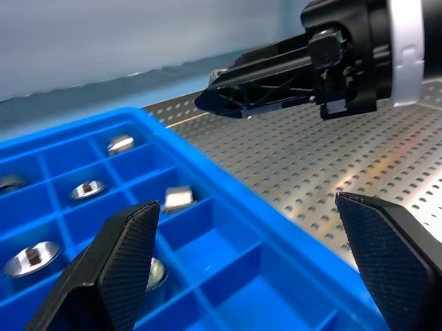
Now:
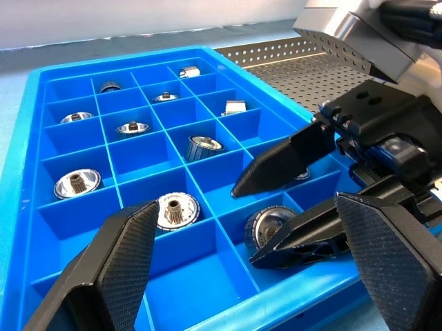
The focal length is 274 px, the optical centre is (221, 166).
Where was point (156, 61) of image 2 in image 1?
[75, 135]
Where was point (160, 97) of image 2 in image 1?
[81, 189]
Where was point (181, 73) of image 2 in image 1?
[109, 147]
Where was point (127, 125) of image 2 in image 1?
[29, 249]
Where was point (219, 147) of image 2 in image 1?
[160, 270]
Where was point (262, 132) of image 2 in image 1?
[216, 224]
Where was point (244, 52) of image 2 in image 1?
[186, 100]
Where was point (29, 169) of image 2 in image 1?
out of view
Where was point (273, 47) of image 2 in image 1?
hidden
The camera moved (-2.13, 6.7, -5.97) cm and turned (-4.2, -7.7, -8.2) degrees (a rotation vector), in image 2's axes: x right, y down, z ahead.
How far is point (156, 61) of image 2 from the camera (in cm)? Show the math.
In image 1: (75, 135)
Lens distortion: small
Without the rotation = (75, 135) rotated by (4.2, 7.7, 8.2) degrees = (125, 100)
Shift in y = 100 - 61 = 39 px
Pixels from centre = 100 - 166 = -66 px
Depth = (focal length * move down - pixels from centre * move ahead) / shift = (274 * 6.7 - (-66) * (-5.97)) / 39 = (1835.8 - 394.02) / 39 = 1441.78 / 39 = 37.0 cm
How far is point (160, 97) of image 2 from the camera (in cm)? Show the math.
In image 1: (81, 189)
Lens distortion: small
Without the rotation = (81, 189) rotated by (4.2, 7.7, 8.2) degrees = (124, 152)
Shift in y = 152 - 97 = 55 px
Pixels from centre = 152 - 166 = -14 px
Depth = (focal length * move down - pixels from centre * move ahead) / shift = (274 * 6.7 - (-14) * (-5.97)) / 55 = (1835.8 - 83.58) / 55 = 1752.22 / 55 = 31.9 cm
